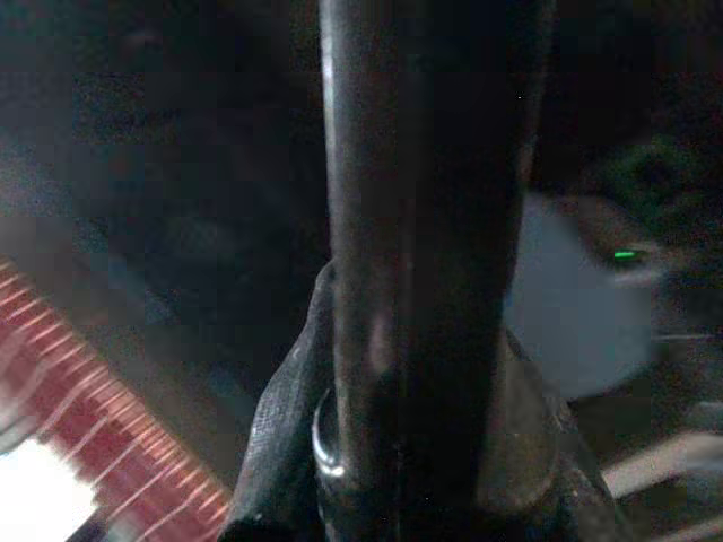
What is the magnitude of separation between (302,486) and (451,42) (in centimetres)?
5.5

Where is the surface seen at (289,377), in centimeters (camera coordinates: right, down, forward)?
(-1.1, 1.6, 6.7)

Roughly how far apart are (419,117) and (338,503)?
0.156 ft

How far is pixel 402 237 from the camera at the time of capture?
5.3 cm

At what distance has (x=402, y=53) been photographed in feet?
0.158

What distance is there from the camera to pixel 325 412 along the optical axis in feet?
0.194

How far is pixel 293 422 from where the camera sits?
0.204ft

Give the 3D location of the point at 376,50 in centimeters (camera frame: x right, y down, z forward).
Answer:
(0.1, -2.4, 4.9)

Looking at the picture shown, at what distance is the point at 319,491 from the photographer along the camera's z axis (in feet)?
0.194

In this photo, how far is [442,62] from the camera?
0.048m

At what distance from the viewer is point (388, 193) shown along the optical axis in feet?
0.171

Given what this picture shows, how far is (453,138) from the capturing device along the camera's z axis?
4.9cm

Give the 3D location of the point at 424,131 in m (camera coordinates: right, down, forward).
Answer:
(0.007, -0.015, 0.049)

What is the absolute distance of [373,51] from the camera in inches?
1.93

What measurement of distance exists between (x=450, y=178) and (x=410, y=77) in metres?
0.011
